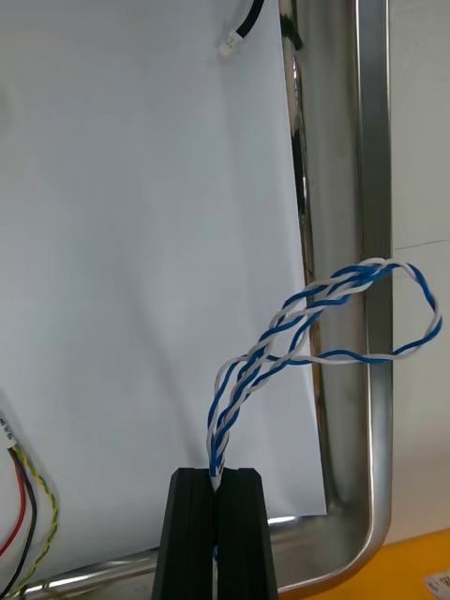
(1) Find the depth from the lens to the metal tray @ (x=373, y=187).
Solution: 12.4 cm
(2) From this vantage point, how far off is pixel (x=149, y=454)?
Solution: 17.5 cm
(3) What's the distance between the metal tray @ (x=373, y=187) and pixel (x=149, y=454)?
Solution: 14.9 cm
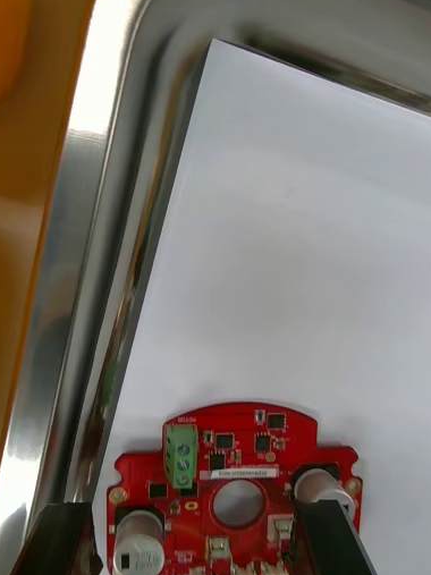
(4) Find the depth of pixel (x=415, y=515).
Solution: 17.6 cm
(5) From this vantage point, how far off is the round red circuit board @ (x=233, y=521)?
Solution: 15.6 cm
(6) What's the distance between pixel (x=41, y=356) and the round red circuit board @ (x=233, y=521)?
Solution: 9.5 cm
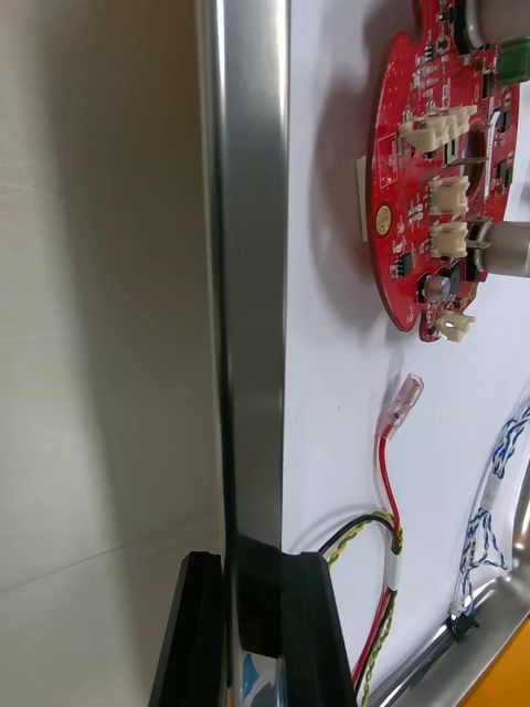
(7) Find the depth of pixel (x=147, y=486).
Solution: 13.0 cm
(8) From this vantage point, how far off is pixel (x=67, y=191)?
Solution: 9.3 cm
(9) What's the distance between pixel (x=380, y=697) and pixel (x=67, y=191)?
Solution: 37.1 cm
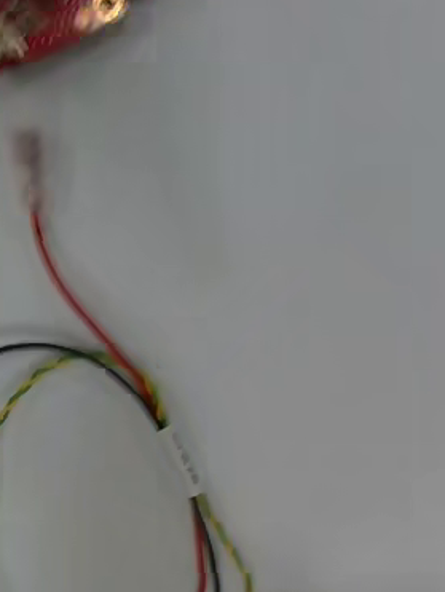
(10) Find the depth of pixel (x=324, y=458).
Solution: 18.3 cm
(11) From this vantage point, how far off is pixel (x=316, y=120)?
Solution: 16.3 cm
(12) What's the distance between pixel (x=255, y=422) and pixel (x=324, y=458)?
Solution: 2.4 cm
